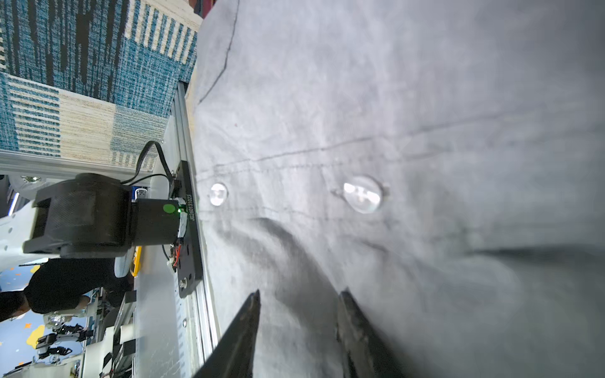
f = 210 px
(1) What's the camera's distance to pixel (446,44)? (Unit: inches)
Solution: 2.6 in
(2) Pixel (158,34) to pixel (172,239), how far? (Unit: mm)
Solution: 374 mm
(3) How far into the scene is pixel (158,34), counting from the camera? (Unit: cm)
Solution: 41.0 cm
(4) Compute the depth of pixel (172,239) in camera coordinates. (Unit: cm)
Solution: 30.2 cm
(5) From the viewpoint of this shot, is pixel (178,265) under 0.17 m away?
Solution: Nope
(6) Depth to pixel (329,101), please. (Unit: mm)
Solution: 98 mm
